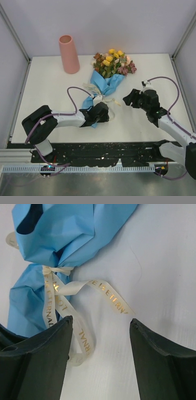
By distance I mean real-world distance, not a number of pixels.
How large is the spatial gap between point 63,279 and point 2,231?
0.346 m

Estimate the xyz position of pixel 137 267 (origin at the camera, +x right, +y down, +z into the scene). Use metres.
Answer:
(0.061, -0.053, 0.244)

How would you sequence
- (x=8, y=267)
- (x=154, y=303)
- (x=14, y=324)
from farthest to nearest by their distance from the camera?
(x=8, y=267), (x=14, y=324), (x=154, y=303)

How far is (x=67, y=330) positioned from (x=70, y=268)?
6.64 inches

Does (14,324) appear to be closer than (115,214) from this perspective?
No

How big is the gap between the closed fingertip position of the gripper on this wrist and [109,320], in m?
0.112

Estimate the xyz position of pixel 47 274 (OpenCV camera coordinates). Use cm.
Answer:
(-8.6, -4.6, 27.4)

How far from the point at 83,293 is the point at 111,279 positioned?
0.059m

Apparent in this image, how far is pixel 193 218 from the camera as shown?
21.1 centimetres

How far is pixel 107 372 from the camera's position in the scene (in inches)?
9.92

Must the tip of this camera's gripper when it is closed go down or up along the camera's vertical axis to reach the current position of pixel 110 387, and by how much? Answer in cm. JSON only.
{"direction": "down", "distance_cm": 11.5}

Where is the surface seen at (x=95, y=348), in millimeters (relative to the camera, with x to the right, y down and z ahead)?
(-5, 77, 269)

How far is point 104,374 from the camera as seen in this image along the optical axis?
254mm

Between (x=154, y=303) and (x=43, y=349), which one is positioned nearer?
(x=43, y=349)

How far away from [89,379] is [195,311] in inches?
7.68

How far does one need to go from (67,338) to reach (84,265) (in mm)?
193

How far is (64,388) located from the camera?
294 mm

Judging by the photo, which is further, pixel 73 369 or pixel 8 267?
pixel 8 267

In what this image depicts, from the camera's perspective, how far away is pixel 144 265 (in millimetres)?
240

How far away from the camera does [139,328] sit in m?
0.113

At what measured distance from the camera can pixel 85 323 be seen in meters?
0.283

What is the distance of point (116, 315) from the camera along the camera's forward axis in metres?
0.255

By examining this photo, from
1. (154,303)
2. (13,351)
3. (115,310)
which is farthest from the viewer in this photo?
(115,310)

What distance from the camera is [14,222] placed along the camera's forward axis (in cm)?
24.1

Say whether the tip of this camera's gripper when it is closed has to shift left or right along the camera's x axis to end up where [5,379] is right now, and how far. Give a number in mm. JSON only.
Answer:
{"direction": "left", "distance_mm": 34}

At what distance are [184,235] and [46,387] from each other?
238mm

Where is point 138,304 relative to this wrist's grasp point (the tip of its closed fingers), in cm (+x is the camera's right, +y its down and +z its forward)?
(5.8, -1.3, 8.8)
